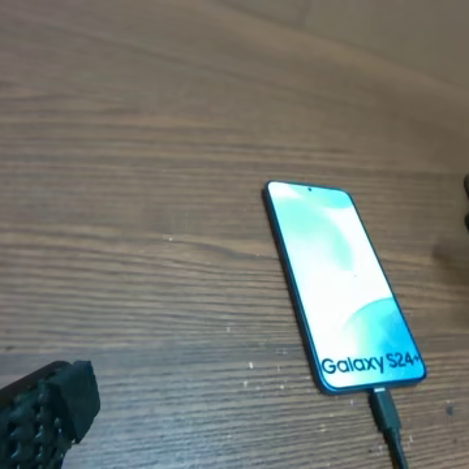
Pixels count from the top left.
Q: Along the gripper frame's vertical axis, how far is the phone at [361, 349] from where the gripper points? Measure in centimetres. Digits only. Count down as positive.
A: 9.7
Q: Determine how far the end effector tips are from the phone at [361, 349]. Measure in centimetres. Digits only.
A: 16.3
